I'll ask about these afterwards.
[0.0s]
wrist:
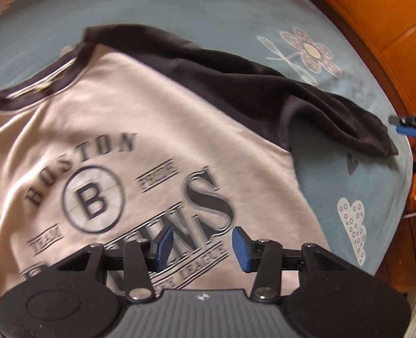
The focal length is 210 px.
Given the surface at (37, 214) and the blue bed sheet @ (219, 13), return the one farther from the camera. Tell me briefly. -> The blue bed sheet @ (219, 13).
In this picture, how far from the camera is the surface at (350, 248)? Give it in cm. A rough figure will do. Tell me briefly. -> The camera is 26 cm from the surface at (350, 248).
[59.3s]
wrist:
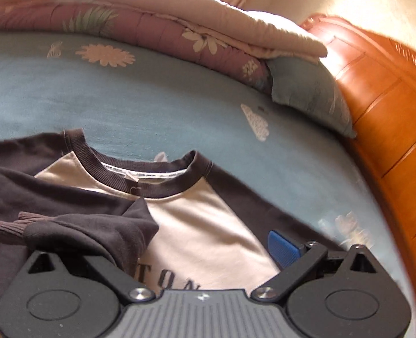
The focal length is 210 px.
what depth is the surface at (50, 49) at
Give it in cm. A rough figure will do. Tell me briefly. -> The depth is 35 cm.
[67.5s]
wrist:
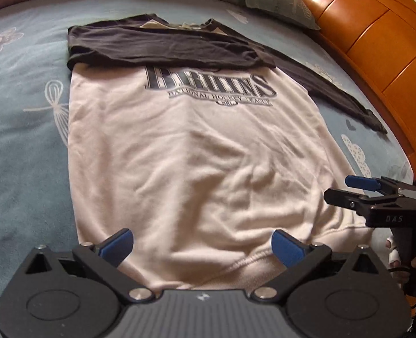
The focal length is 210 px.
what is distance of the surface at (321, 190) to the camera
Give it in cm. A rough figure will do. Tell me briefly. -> I'd say 27 cm.
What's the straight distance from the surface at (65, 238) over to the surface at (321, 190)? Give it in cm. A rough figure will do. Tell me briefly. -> About 31 cm apart.
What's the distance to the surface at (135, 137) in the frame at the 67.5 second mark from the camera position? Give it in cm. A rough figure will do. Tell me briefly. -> Looks like 22 cm.
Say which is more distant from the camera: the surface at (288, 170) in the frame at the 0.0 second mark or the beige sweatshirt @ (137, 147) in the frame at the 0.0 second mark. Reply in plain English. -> The surface at (288, 170) in the frame at the 0.0 second mark, I'd say.
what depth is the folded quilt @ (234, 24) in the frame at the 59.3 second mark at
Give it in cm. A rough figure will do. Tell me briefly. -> 57 cm from the camera.
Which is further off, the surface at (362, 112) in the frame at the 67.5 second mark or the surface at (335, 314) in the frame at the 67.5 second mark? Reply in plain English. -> Looks like the surface at (362, 112) in the frame at the 67.5 second mark.
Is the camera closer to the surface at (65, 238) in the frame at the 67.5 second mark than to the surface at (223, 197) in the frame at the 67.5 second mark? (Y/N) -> Y
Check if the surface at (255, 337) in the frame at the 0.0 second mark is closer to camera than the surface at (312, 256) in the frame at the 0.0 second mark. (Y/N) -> Y
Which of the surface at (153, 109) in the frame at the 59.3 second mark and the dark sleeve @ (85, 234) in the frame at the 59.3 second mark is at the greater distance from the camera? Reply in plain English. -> Looks like the surface at (153, 109) in the frame at the 59.3 second mark.
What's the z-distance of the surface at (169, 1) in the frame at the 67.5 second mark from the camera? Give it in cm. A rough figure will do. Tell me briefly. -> Looks like 54 cm.
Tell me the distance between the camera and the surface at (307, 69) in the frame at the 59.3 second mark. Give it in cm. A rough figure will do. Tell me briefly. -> Estimated at 64 cm.
